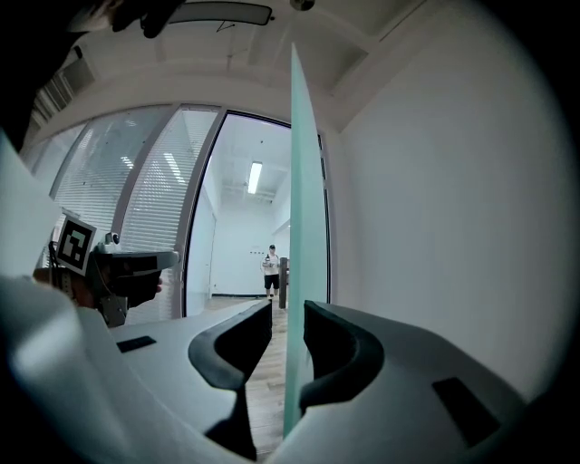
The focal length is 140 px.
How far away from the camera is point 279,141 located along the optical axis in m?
2.65

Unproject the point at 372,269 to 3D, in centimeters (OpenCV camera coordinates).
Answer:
(59.5, 26.7, 85.6)

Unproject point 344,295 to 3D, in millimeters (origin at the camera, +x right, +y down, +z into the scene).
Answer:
(407, 457, 878)

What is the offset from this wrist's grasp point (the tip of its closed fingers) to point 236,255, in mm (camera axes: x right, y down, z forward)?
(-1600, 677, 3998)

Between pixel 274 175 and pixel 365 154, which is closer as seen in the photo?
pixel 365 154

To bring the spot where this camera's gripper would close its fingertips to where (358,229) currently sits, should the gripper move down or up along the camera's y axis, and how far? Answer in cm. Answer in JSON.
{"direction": "up", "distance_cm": 7.1}

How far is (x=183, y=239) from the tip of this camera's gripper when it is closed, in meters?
0.75

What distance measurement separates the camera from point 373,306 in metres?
0.79

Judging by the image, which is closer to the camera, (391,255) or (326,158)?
(391,255)

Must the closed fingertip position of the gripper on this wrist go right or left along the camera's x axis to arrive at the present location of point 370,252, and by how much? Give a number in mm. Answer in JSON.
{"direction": "right", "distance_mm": 600}

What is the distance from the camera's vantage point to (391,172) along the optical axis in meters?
0.75

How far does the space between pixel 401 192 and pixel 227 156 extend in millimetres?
3584

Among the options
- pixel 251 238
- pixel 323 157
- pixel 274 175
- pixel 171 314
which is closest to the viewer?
pixel 171 314

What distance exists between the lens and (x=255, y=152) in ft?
9.58

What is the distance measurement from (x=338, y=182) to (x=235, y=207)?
398.9 centimetres

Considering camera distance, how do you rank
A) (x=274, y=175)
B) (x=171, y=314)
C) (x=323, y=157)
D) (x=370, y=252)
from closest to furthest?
(x=171, y=314) → (x=370, y=252) → (x=323, y=157) → (x=274, y=175)

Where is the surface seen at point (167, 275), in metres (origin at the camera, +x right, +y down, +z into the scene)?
(-0.634, 0.226, 0.557)

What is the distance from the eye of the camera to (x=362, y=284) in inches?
36.11

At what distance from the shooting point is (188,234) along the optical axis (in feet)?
2.12

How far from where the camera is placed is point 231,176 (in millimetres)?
3650

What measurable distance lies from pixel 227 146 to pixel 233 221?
2.30 m

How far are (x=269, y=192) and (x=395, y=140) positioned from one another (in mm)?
4030

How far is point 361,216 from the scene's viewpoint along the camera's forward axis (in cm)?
99.7

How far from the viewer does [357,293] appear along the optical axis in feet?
3.00

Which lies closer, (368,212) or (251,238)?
(368,212)

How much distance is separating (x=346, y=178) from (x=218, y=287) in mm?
4300

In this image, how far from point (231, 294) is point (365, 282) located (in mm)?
4032
